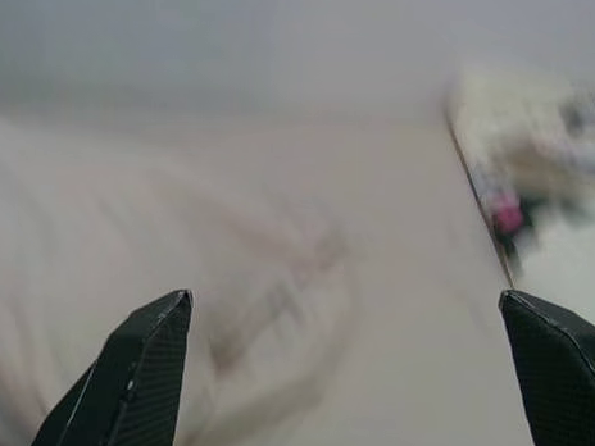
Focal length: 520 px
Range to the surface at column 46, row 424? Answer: That's 7 cm.
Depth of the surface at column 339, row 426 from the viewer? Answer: Its depth is about 41 cm.
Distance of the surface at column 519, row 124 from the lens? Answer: 89 cm, roughly.
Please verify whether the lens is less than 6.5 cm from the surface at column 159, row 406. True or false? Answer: False.
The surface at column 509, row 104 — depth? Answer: I'd say 95 cm.
